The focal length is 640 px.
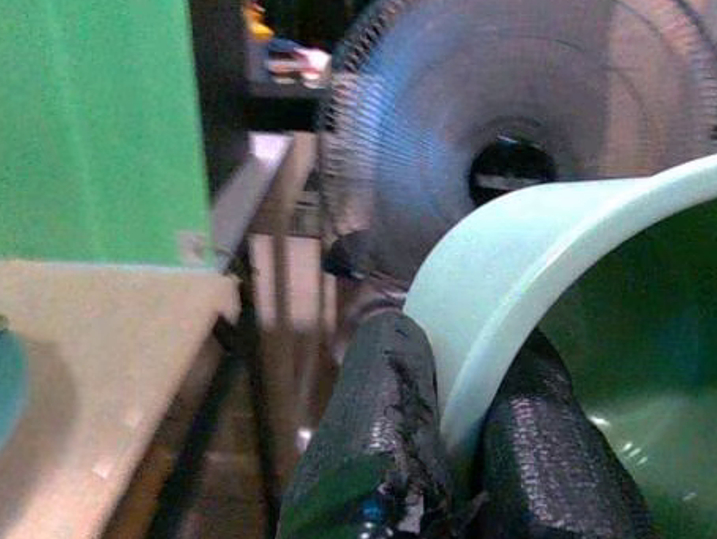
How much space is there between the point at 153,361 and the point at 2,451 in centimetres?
8.8

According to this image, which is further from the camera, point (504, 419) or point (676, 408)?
point (676, 408)

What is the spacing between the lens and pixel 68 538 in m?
0.26

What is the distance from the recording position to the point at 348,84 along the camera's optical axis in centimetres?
67.6

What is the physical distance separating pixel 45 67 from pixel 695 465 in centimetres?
39.5

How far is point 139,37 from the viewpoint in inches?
14.84

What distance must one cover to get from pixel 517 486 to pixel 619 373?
0.10 meters

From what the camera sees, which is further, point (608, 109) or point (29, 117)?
point (608, 109)

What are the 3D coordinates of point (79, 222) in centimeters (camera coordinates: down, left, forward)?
(-3.1, 18.5, 43.8)

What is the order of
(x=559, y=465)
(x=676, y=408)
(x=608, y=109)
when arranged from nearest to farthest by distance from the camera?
(x=559, y=465)
(x=676, y=408)
(x=608, y=109)

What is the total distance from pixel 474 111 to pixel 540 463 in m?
0.62

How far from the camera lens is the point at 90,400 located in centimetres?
33.2

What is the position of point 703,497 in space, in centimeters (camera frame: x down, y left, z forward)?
(4.8, -7.3, 13.1)

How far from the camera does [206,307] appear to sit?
41.9cm

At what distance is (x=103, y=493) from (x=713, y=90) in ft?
2.06

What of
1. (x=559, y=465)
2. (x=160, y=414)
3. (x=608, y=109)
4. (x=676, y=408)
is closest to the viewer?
(x=559, y=465)

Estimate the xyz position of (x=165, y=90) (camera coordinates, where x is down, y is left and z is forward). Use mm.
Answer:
(-106, 115, 391)

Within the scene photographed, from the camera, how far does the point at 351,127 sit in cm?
68.9

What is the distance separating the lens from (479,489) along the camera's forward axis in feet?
0.23

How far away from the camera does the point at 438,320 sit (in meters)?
0.09

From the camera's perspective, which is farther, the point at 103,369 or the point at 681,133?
the point at 681,133

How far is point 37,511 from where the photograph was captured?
26.8 cm

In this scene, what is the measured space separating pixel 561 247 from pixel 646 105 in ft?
2.10
